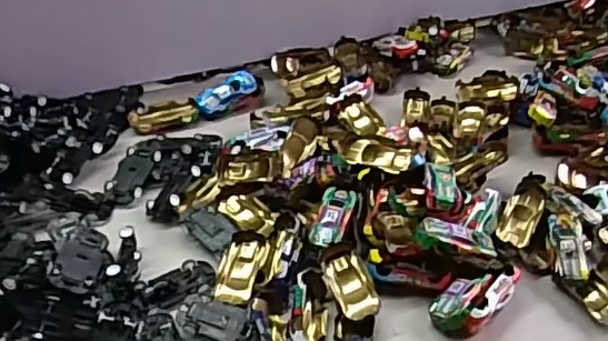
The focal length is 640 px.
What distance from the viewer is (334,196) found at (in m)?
0.518

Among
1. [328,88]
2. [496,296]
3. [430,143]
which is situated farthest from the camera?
[328,88]

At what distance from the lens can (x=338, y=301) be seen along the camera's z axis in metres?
0.458

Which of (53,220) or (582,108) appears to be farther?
(582,108)

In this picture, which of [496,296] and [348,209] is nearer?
[496,296]

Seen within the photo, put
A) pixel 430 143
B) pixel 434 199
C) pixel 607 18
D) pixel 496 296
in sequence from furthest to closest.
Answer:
1. pixel 607 18
2. pixel 430 143
3. pixel 434 199
4. pixel 496 296

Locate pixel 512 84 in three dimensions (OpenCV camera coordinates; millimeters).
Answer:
(208, -86, 618)

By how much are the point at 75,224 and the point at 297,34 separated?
0.813m

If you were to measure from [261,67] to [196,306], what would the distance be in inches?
13.20

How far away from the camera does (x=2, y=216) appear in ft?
1.722

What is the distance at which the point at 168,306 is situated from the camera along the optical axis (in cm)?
47.6

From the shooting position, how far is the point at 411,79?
69.2cm

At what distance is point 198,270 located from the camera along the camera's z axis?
0.500m

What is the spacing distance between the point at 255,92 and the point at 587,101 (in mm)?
330

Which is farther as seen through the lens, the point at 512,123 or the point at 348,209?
the point at 512,123

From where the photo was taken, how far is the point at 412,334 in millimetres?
448

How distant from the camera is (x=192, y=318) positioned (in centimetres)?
45.3

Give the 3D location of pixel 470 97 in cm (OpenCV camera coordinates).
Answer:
(16.3, -7.2, 61.1)

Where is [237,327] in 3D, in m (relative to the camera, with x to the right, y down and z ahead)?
(-0.046, 0.111, 0.455)

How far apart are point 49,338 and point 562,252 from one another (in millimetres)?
373

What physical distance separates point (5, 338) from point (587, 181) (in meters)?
0.469

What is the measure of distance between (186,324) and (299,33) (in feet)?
2.930

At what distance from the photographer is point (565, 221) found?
0.490m
